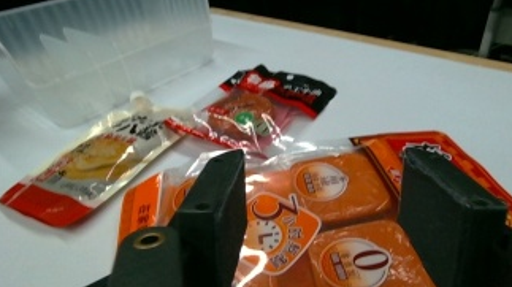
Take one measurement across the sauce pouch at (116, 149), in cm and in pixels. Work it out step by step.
Physical span ≈ 15.3 cm
Opposite edges: (29, 216), (171, 109)
Span in the image = √((171 - 29)² + (216 - 109)²) = 178 px
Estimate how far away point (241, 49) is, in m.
0.499
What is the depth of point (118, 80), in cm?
36.8
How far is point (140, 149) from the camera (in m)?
0.289
